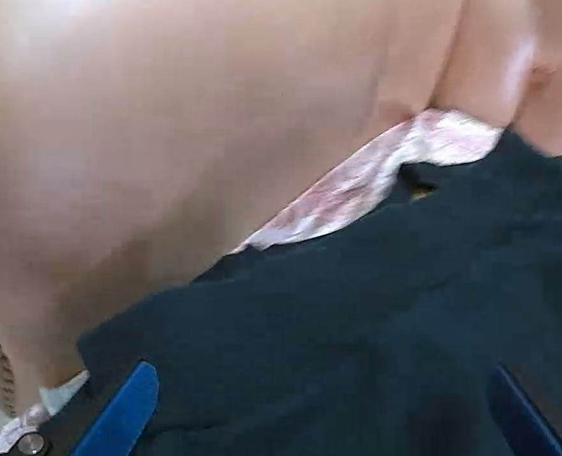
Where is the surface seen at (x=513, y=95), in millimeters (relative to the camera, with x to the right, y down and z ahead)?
(259, -157, 374)

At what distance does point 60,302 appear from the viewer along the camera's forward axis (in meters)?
0.148

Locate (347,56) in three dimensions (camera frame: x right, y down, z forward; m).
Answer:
(0.040, -0.111, 0.234)

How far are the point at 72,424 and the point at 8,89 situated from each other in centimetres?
10.3

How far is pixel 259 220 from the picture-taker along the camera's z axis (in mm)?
244

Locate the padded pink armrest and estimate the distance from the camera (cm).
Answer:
[163, 120], 15.4 cm

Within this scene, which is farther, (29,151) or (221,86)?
(221,86)

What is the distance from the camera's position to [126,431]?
0.085m

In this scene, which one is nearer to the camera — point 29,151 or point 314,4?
point 29,151

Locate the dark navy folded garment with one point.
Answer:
(381,364)

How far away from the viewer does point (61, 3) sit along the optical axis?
0.342 feet

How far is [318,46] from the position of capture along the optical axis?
0.682 feet

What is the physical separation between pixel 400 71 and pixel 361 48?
0.082m

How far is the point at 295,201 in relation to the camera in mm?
267

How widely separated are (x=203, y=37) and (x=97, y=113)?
0.056 meters

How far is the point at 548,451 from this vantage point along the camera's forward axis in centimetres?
5.9

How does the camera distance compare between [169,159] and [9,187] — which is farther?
[169,159]

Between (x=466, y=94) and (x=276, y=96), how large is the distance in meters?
0.305

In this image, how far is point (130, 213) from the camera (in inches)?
6.35
